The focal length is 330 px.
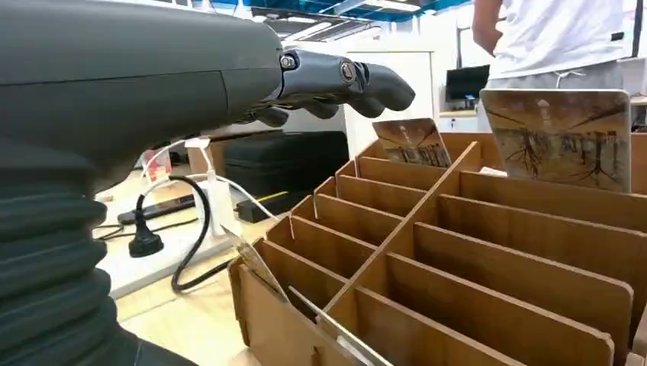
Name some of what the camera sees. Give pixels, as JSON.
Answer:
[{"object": "larger card", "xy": [561, 136]}]

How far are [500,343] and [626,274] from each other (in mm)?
67

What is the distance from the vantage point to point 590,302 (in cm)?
13.9

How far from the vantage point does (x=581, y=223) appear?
16.0 centimetres

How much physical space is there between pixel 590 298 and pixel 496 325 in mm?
40

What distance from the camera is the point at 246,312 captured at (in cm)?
26.1

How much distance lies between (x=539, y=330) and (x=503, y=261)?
0.039 meters

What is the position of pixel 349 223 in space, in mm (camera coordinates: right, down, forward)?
(15, 29, 271)

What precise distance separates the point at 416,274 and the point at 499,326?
1.80 inches

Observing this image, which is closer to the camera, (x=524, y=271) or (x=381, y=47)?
(x=524, y=271)

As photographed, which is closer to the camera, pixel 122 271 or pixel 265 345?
pixel 265 345

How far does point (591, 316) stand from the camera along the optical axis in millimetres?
140

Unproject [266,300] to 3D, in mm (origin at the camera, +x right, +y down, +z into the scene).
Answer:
(-43, 74, 219)

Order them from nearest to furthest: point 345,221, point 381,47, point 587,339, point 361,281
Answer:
point 587,339 → point 361,281 → point 345,221 → point 381,47

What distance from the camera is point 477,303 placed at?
0.502 feet

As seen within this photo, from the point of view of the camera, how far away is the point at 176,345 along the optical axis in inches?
11.11

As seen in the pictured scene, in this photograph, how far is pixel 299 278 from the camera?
227 mm

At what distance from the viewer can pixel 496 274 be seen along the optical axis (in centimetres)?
17.0
